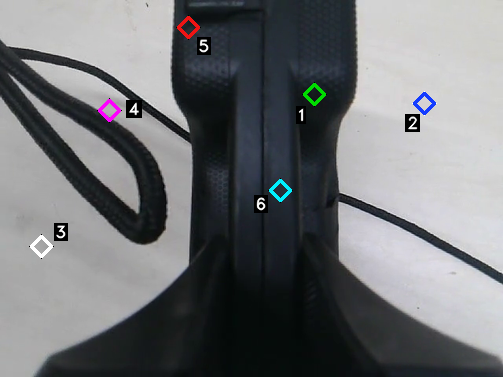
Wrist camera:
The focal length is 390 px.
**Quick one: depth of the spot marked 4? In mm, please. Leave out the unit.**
364

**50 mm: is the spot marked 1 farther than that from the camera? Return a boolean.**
true

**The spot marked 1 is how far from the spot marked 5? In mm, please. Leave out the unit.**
43

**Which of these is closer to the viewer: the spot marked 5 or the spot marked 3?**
spot marked 5

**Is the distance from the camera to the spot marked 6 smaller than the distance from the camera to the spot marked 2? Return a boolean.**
true

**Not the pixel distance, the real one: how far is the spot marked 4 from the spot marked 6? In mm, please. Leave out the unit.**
300

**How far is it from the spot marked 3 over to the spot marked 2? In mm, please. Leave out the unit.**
350

